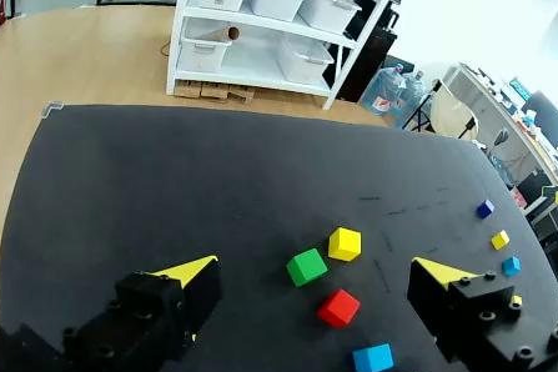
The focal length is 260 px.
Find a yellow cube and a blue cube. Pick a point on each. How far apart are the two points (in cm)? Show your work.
Yellow cube: pixel (345, 241), depth ~ 30.7 cm
Blue cube: pixel (372, 360), depth ~ 21.5 cm
Offset in the image plane ~ 11.5 cm
Depth offset = 30.7 - 21.5 = 9.2 cm
Distance = sqrt(offset in the image plane**2 + depth offset**2) = sqrt(11.5**2 + 9.2**2) = 14.7 cm
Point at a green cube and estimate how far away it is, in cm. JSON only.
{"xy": [306, 266], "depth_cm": 26.5}
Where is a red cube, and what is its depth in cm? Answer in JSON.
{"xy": [340, 308], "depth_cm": 24.6}
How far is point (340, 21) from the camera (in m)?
1.414
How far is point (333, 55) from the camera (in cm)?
182.3
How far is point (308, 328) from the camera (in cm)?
24.4
